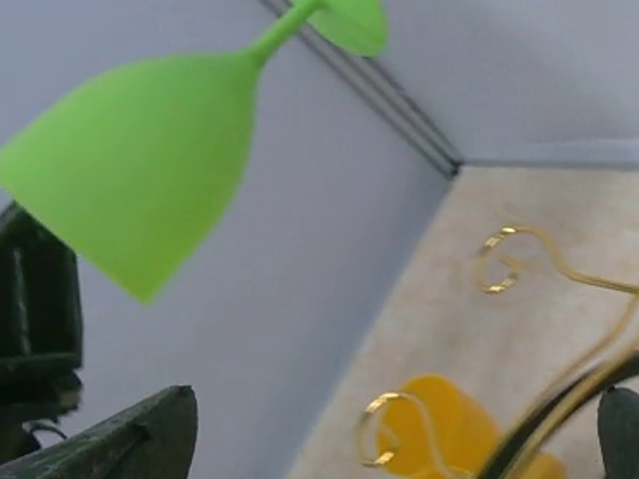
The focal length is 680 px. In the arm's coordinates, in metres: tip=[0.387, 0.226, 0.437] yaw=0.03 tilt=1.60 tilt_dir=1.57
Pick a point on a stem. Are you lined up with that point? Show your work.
Stem: pixel (291, 19)
Where the gripper would land, going straight down: below the picture
Offset right in the picture: about -0.053 m
Offset up in the picture: about 0.221 m
Picture right, in the arm's axes = (cos(yaw), sin(yaw)) = (cos(0.03), sin(0.03)) = (1.000, 0.030)
Picture up, in the arm's axes = (-sin(yaw), cos(yaw)) = (-0.030, 1.000)
Move = offset right * picture right + offset up * picture up = -0.053 * (1.000, 0.030) + 0.221 * (-0.030, 1.000) = (-0.060, 0.219) m
New position = tip + move = (0.387, 0.226) + (-0.060, 0.219) = (0.327, 0.445) m
Distance to move = sqrt((-0.060)^2 + 0.219^2) = 0.227 m
Lined up (within 0.02 m)? 0.227 >= 0.02, so no
